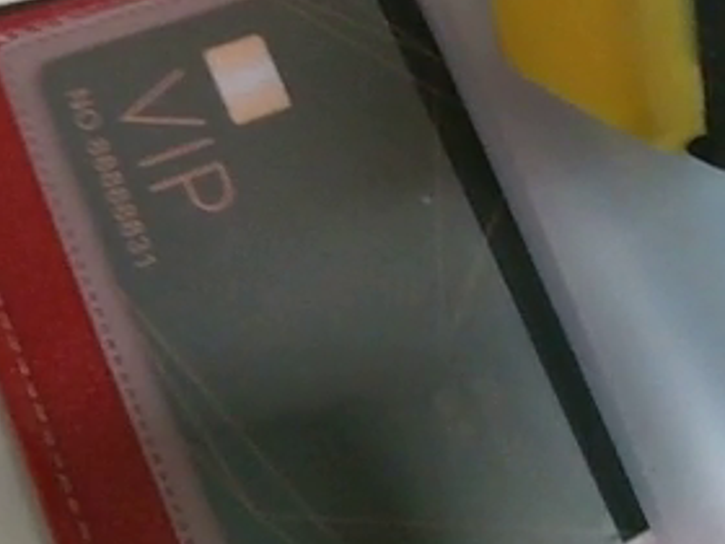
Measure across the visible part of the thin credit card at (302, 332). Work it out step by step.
True size ≈ 5.5 cm
Opposite edges: (160, 395), (519, 239)
Size in pixels = √((519 − 160)² + (395 − 239)²) = 391 px
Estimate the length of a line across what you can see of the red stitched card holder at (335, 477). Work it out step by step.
True size ≈ 7.4 cm
Opposite edges: (25, 457), (539, 263)
Size in pixels = √((539 − 25)² + (457 − 263)²) = 549 px
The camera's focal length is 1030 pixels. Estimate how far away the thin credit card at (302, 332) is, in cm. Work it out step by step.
Distance = focal length × true size / size in pixels = 1030 × 5.5 / 391 = 14.5 cm
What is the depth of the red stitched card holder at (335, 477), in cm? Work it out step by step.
Distance = focal length × true size / size in pixels = 1030 × 7.4 / 549 = 13.9 cm
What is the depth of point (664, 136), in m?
0.092
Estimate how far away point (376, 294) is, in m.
0.138
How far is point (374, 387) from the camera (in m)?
0.134
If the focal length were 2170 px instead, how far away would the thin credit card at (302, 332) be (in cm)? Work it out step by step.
Distance = focal length × true size / size in pixels = 2170 × 5.5 / 391 = 30.5 cm
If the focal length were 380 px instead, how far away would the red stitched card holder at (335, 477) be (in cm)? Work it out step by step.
Distance = focal length × true size / size in pixels = 380 × 7.4 / 549 = 5.1 cm
